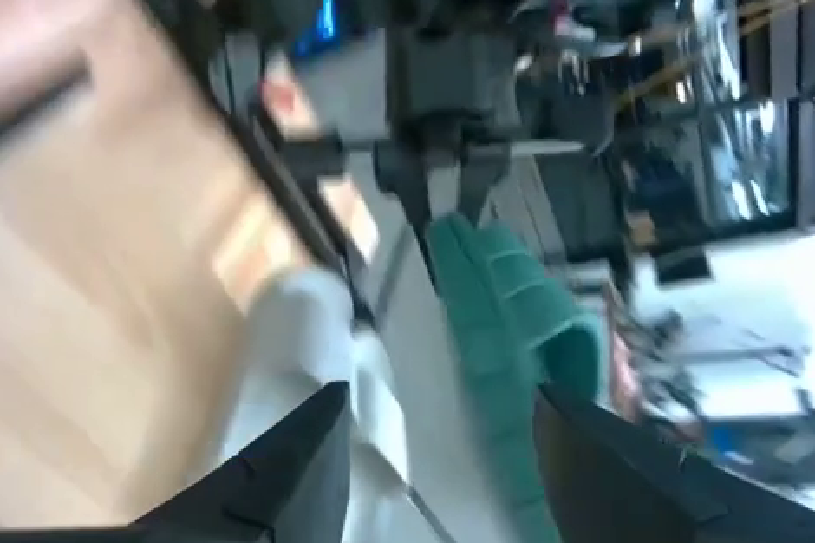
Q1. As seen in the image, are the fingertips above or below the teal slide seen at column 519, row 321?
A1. below

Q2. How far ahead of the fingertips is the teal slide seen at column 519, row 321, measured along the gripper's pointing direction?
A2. 0.112 m

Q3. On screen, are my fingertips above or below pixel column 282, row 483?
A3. above

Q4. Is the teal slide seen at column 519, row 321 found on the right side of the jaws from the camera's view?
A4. yep

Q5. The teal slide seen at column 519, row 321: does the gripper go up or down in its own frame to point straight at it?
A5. down

